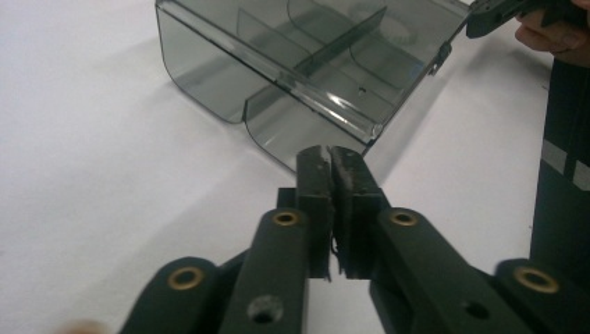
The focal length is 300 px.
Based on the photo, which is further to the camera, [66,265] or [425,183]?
[425,183]

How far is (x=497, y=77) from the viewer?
0.939 feet

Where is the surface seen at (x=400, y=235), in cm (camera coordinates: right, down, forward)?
(2.3, 1.5, 6.5)

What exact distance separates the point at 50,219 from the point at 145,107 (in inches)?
2.75

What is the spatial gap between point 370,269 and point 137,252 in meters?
0.09

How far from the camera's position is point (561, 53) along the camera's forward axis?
0.29 m

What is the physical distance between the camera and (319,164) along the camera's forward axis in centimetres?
9.6

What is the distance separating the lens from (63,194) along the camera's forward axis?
0.408 ft

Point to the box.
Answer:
[306, 56]

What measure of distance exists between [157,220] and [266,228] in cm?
8.0

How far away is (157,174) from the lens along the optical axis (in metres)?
0.14

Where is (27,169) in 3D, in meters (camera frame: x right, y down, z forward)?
(-0.113, 0.001, 0.127)

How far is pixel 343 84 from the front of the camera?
8.38 inches

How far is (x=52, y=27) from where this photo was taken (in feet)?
0.59

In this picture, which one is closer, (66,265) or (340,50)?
(66,265)

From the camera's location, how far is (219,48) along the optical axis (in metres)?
0.14

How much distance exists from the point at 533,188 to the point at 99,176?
0.26 metres

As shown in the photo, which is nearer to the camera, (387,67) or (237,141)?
(237,141)
